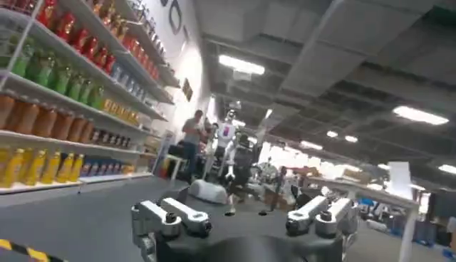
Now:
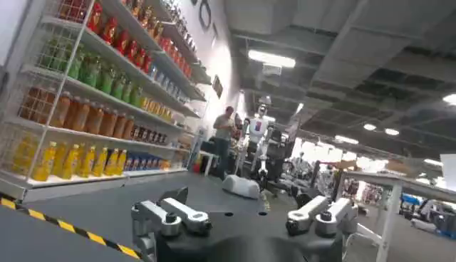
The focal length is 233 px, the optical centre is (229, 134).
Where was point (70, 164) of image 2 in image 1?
[12, 171]
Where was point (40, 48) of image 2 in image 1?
out of view
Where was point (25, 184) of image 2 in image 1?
out of view
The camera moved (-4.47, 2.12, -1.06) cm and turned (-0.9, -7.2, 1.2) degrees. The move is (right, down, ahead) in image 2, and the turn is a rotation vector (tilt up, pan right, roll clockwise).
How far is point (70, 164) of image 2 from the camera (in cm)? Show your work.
In image 1: (12, 171)
Lens distortion: small
Corrected for the turn = (12, 171) rotated by (0.9, 7.2, -1.2) degrees = (62, 168)
Parallax in x = 62 - 70 = -8 px, too small to triangulate
Depth by eye ≈ 156.0 cm
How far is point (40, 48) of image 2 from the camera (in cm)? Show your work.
In image 1: out of view, so can't triangulate
Depth by eye ≈ 132.7 cm
